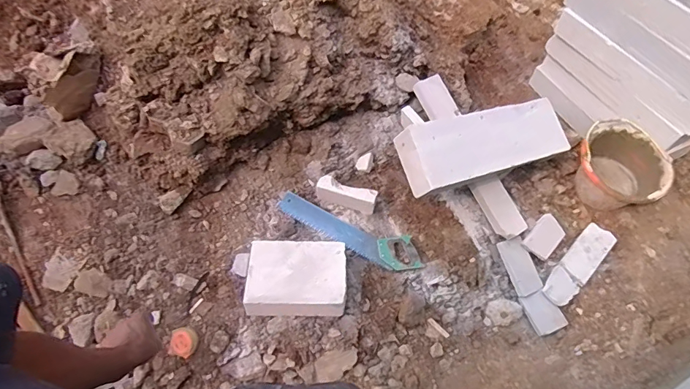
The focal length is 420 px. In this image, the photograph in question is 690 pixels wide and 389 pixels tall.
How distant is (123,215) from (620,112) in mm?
1669

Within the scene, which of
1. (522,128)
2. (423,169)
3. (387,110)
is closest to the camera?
(423,169)

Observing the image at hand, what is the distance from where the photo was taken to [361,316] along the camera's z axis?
123.6 centimetres

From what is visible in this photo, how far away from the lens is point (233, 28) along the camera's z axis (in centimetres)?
113.8

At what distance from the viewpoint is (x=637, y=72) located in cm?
133.3

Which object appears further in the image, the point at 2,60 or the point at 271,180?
the point at 2,60

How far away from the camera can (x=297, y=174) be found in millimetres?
1416

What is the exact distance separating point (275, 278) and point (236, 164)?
0.398 m

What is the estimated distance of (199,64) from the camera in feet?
3.791

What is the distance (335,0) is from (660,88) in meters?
1.028

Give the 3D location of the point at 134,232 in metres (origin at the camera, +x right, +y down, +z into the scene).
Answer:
(-0.662, 0.121, 1.327)

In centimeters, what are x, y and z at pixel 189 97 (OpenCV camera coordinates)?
(-44.1, -27.5, 119.7)

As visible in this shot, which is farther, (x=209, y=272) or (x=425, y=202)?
(x=425, y=202)

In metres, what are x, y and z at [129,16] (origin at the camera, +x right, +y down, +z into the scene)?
(-0.726, -0.600, 1.421)

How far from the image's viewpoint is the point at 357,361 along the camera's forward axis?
47.99 inches

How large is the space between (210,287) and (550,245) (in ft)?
3.496

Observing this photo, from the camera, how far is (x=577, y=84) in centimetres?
153.3

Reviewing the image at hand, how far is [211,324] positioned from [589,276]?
1.170 metres

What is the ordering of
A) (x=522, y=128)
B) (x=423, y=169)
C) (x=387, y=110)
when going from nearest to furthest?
(x=423, y=169) → (x=522, y=128) → (x=387, y=110)

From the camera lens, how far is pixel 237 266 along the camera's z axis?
50.65 inches

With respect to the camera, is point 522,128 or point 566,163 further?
point 566,163

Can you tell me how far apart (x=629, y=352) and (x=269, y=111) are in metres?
1.273

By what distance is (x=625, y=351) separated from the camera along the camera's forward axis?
4.053 feet
